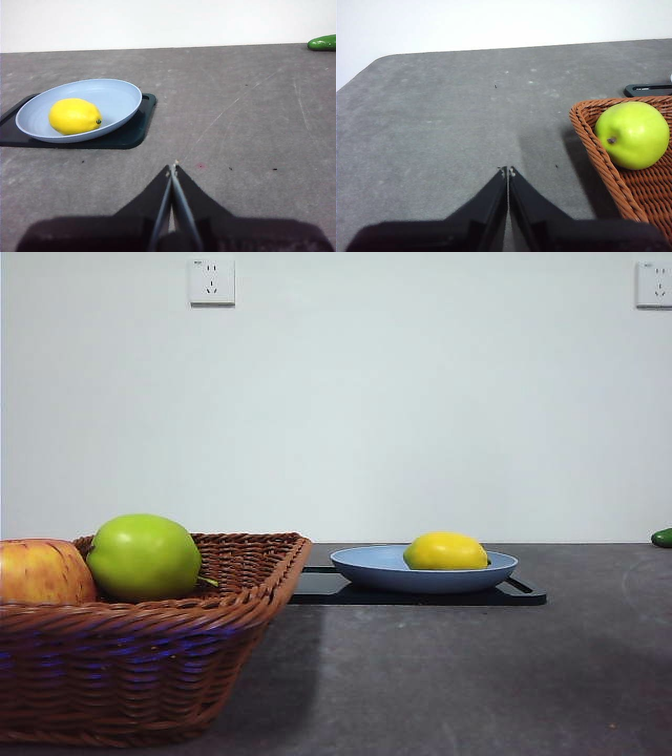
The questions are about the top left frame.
Q1. will need to grip the lemon at (75, 116), how wide is it
[centimeters] Round it. Say it as you would aloud.
A1. Seven centimetres

Q2. The lemon at (75, 116) and the plate at (116, 96): distance? [centimeters] Round it. Say it as you would aloud.
A2. Thirteen centimetres

Q3. What depth would a depth sensor at the camera report for the lemon at (75, 116)? [centimeters] Round it. Say it as you would aloud.
A3. Thirty-three centimetres

Q4. Estimate how far from the lens the plate at (116, 96) is. [centimeters] Round it. Say it as you would aloud.
A4. Forty-five centimetres

